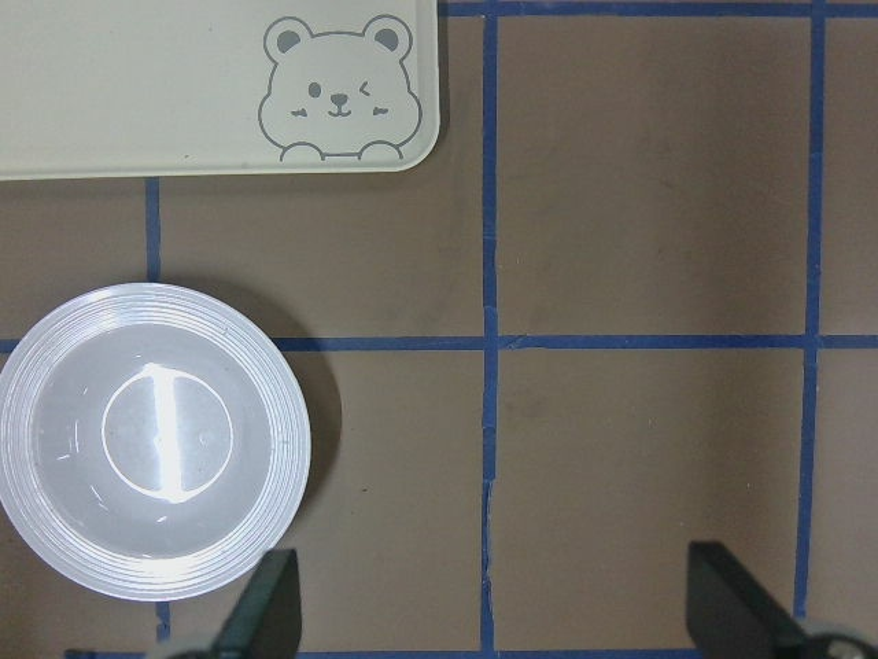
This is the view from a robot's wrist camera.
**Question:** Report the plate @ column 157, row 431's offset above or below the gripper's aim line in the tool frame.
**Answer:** Down by 0.052 m.

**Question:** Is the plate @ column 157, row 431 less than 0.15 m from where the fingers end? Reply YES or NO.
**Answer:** NO.

